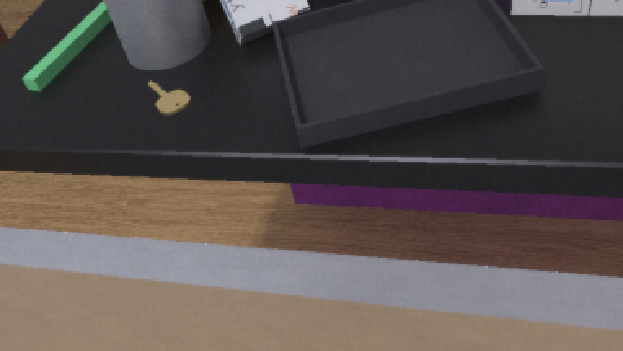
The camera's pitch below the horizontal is 42 deg.
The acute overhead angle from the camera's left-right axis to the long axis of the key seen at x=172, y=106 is 53 deg.
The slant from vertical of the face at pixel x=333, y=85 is 90 deg.
